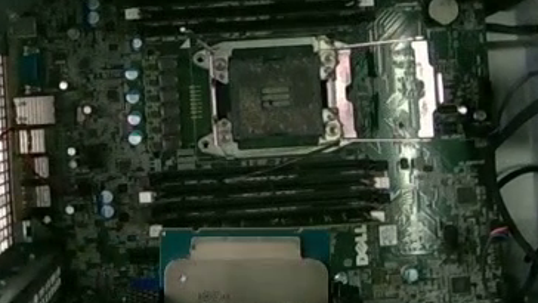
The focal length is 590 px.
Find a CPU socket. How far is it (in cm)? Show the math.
Location: (280, 102)
Edges: (211, 101), (346, 92)
Size in pixels = √((346 - 211)² + (101 - 92)²) = 135 px
Physical size ≈ 8.6 cm
Depth = focal length · physical size / size in pixels = 590 · 8.6 / 135 = 37.6 cm
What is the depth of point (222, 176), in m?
0.379
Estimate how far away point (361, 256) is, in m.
0.382
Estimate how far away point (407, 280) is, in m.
0.380
